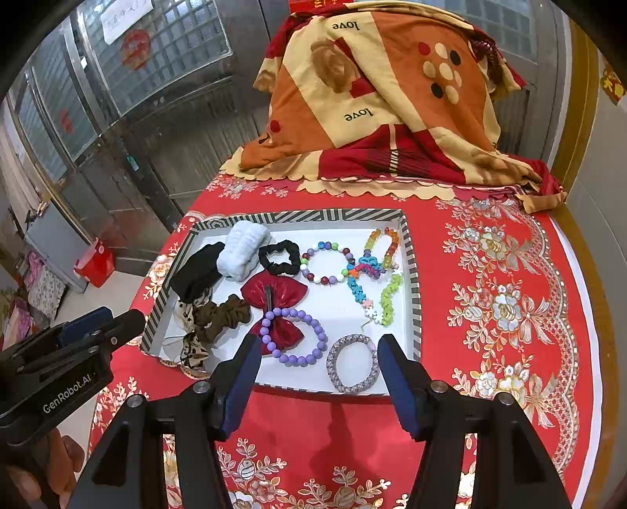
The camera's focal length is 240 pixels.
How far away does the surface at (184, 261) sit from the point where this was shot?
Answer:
Roughly 34.2 centimeters from the viewpoint.
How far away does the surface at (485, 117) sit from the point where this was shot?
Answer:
Roughly 35.4 centimeters from the viewpoint.
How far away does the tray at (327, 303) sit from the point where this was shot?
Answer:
Roughly 27.7 centimeters from the viewpoint.
